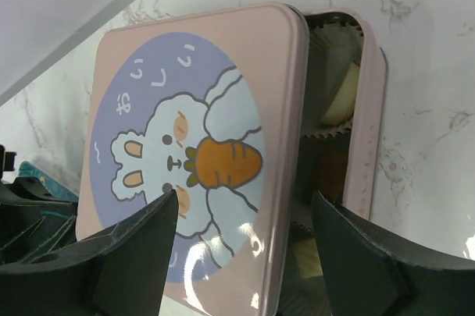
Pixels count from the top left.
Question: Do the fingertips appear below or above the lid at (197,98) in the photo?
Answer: In the photo, the fingertips are below the lid at (197,98).

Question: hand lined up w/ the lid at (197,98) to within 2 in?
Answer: Yes

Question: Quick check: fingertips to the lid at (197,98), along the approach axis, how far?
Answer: Close to 0.057 m.

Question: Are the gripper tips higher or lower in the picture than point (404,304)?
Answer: In the picture, the gripper tips appear higher than point (404,304).

